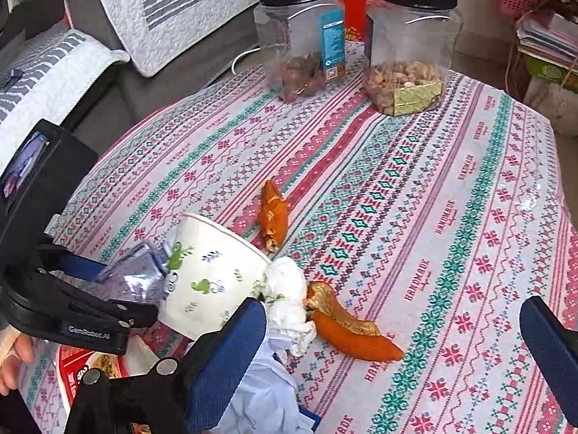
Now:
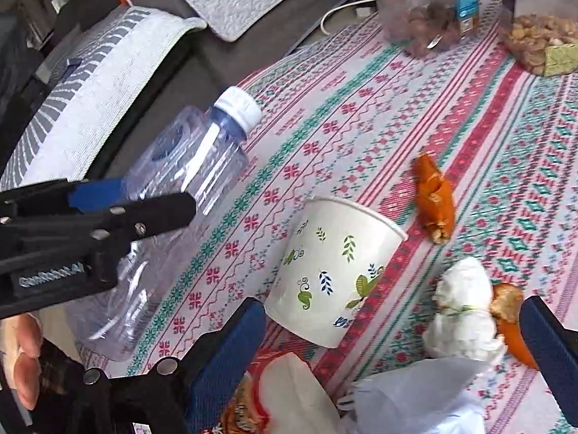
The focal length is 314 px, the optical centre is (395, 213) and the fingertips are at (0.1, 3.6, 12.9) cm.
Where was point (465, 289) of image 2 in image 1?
[280, 281]
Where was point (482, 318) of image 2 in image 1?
[292, 304]
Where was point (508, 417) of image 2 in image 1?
[330, 399]
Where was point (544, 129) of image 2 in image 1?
[381, 160]
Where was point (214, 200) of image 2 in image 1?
[114, 215]
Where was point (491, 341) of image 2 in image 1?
[298, 323]
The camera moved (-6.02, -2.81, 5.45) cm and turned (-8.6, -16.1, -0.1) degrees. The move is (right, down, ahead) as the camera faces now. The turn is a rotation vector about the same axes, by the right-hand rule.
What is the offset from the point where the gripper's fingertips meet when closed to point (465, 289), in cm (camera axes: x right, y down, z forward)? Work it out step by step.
In image 1: (280, 281)
Lens distortion: too large to triangulate
Depth ≈ 17.2 cm
Right of the camera ≈ 4.0 cm
Down from the camera ≈ 4.3 cm
From the fingertips = (right, down, depth) - fingertips = (4.0, 4.3, 17.2) - (0.1, 3.6, 12.9) = (3.9, 0.7, 4.3) cm
Between the fingers? no
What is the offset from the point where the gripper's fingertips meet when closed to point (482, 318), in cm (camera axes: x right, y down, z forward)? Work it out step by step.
In image 1: (292, 304)
Lens distortion: too large to triangulate
Depth ≈ 16.3 cm
Right of the camera ≈ 4.9 cm
Down from the camera ≈ 5.8 cm
From the fingertips = (right, down, depth) - fingertips = (4.9, 5.8, 16.3) - (0.1, 3.6, 12.9) = (4.8, 2.2, 3.4) cm
Between the fingers? no
